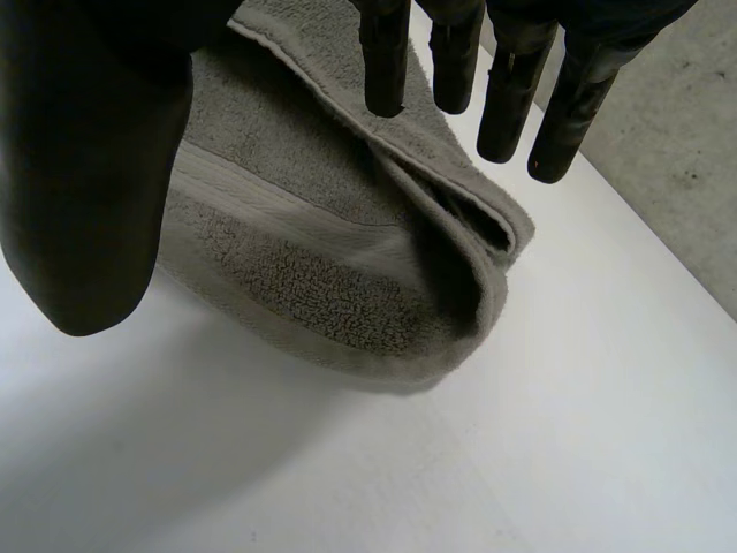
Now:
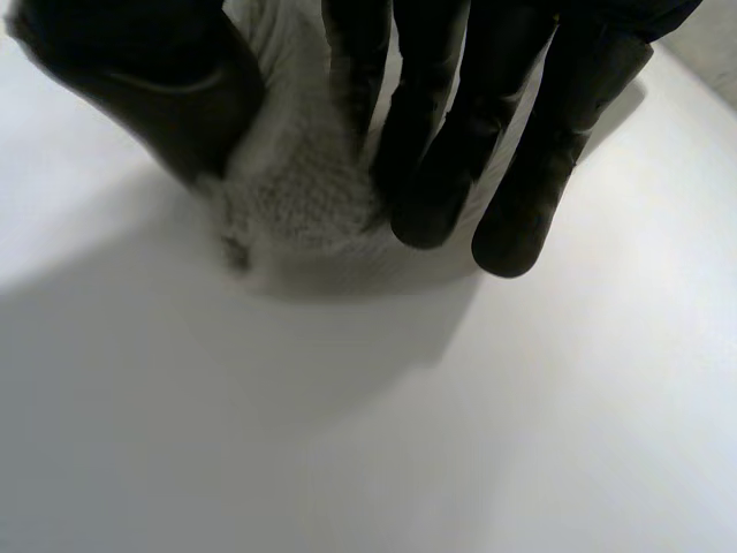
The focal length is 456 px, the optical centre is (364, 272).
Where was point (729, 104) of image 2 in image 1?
out of view
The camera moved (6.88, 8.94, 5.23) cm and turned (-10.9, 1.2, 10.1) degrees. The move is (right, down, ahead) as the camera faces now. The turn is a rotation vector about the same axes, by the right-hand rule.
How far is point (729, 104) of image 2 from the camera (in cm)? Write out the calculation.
Same point in image 1: out of view, so can't triangulate
Estimated depth ≈ 51.6 cm
